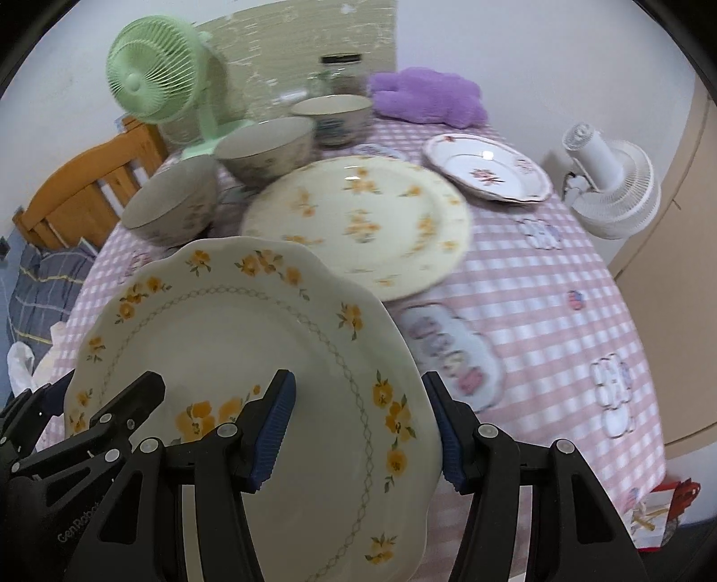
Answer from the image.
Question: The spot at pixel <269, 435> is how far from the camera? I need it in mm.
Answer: Approximately 81 millimetres

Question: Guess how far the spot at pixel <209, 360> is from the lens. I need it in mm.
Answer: Approximately 135 millimetres

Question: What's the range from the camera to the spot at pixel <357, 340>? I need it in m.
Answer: Approximately 0.114 metres

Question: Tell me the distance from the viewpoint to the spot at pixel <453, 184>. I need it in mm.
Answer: Approximately 307 millimetres

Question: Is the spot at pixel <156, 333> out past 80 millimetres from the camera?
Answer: Yes

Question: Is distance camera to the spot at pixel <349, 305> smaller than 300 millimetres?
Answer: Yes

